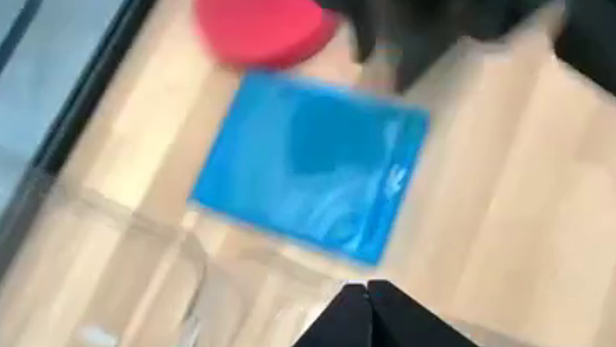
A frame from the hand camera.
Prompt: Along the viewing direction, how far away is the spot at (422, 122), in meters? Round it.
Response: roughly 0.45 meters

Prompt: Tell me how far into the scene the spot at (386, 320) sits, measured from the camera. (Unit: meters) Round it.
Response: roughly 0.08 meters

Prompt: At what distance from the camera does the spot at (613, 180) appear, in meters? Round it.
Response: roughly 0.40 meters

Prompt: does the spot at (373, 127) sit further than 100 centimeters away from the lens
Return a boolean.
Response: false

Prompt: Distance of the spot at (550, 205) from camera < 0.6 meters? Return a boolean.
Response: true

